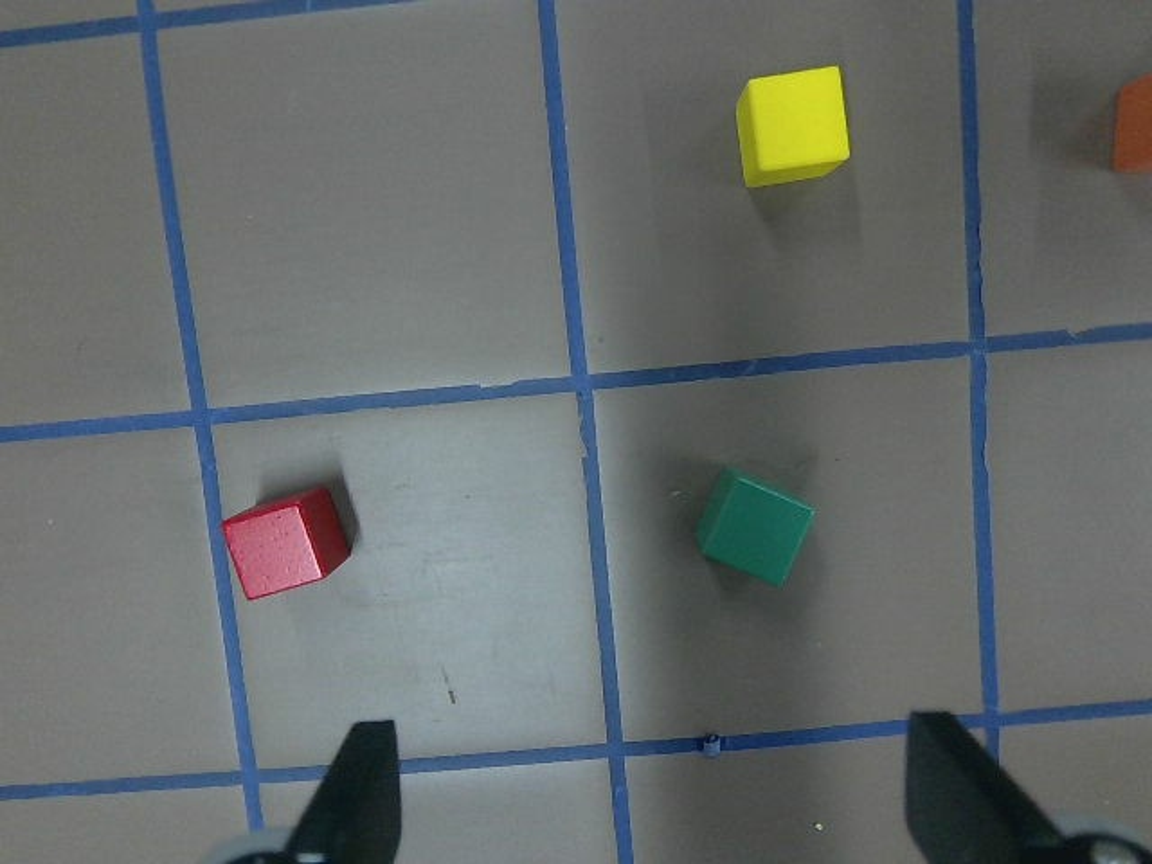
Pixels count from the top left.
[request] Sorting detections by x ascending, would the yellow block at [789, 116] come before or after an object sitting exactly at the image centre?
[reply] After.
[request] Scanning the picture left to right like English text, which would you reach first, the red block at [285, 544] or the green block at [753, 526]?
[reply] The red block.
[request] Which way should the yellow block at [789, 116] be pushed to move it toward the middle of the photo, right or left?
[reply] Left.
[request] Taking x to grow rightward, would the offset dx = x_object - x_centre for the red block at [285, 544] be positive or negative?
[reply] Negative.
